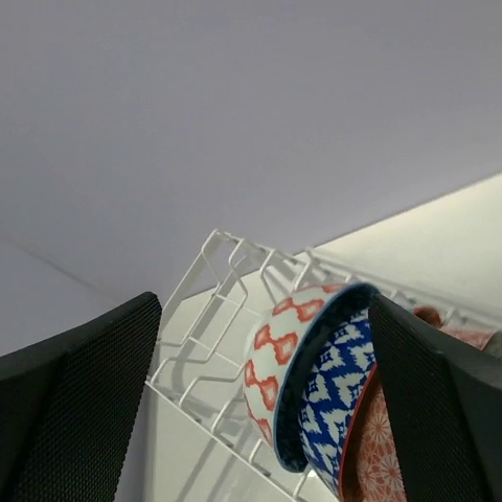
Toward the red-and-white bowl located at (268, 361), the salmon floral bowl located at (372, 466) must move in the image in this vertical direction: up.
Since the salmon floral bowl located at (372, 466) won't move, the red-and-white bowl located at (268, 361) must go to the right in the image to meet it.
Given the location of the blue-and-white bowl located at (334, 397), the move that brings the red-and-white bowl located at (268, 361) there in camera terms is 3.1 centimetres to the right, 1.2 centimetres down and 2.1 centimetres back.
